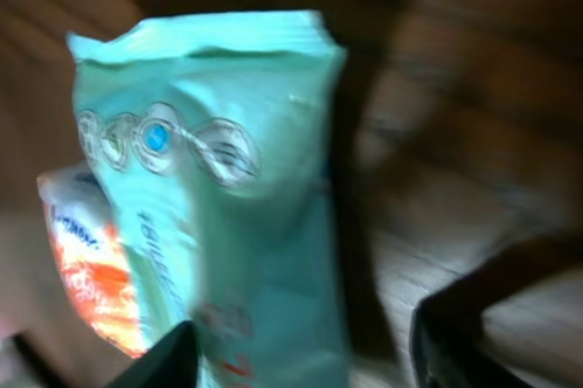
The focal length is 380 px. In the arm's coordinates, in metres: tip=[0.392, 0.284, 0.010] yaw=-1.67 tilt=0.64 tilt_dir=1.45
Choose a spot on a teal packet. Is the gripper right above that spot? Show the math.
Teal packet: at (202, 91)
Going straight down, the gripper lands at: (296, 348)
Offset right in the image ≈ -0.021 m
Offset up in the image ≈ 0.061 m
Image right, in the arm's axes = (cos(yaw), sin(yaw)) = (cos(-1.67), sin(-1.67)) = (-0.099, -0.995)
Image up, in the arm's axes = (-sin(yaw), cos(yaw)) = (0.995, -0.099)
Move = offset right × image right + offset up × image up = -0.021 × (-0.099, -0.995) + 0.061 × (0.995, -0.099) = (0.063, 0.015) m
New position = tip + move = (0.392, 0.284) + (0.063, 0.015) = (0.455, 0.299) m
Length of the move = √(0.063² + 0.015²) = 0.065 m
Lined up (within 0.02 m)? 0.065 ≥ 0.02, so no
